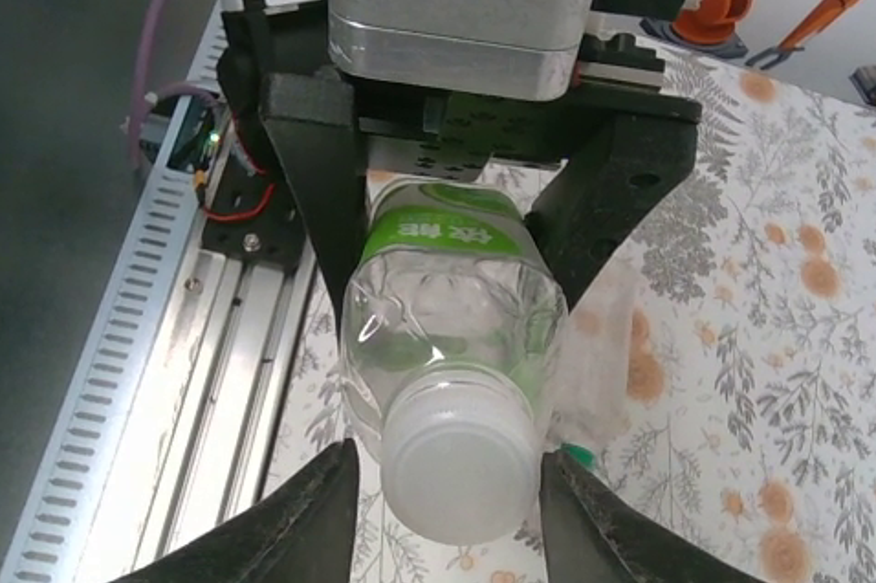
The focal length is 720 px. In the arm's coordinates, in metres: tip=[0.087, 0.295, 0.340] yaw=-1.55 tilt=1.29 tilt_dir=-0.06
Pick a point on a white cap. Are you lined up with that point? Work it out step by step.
White cap: pixel (462, 446)
Spot straight below the gripper: (447, 463)
Error right in the image ≈ 0.001 m
Error up in the image ≈ 0.001 m
Image right, in the arm's axes = (cos(yaw), sin(yaw)) = (cos(-1.55), sin(-1.55)) = (0.021, -1.000)
Image up, in the arm's axes = (-sin(yaw), cos(yaw)) = (1.000, 0.021)
Move = error right * image right + error up * image up = 0.001 * (0.021, -1.000) + 0.001 * (1.000, 0.021) = (0.001, -0.001) m
Target = tip + move = (0.087, 0.295) + (0.001, -0.001) = (0.088, 0.294) m
Distance to move = sqrt(0.001^2 + (-0.001)^2) = 0.001 m
Lined up (within 0.02 m)? 0.001 < 0.02, so yes
